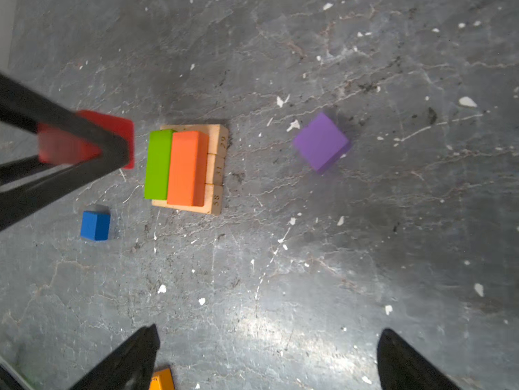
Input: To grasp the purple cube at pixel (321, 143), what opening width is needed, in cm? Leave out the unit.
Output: 3.1
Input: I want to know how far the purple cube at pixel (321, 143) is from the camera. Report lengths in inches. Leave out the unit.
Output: 6.4
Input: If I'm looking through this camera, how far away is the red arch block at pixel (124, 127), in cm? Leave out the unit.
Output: 14.8
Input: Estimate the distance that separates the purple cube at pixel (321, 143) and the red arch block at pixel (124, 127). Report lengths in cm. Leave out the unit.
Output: 13.0
